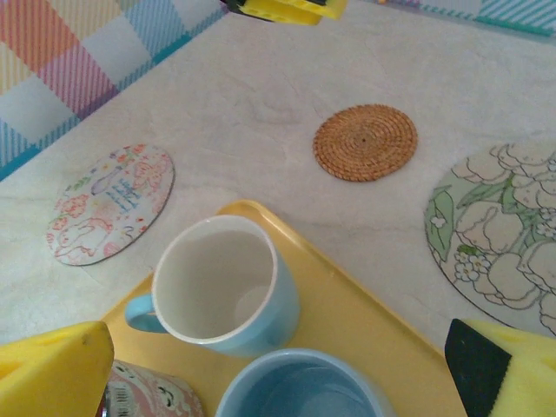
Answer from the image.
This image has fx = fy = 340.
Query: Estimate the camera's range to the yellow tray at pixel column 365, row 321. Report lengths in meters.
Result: 0.265 meters
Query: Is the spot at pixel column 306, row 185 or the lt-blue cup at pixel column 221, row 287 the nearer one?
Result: The lt-blue cup at pixel column 221, row 287
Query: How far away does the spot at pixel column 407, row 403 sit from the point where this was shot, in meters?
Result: 0.230 meters
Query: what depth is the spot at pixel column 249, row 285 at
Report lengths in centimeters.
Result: 29.5 centimeters
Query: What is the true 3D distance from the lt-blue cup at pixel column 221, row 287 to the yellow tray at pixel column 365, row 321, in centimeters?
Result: 11.6 centimeters
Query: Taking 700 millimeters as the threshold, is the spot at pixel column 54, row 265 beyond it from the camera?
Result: Nope
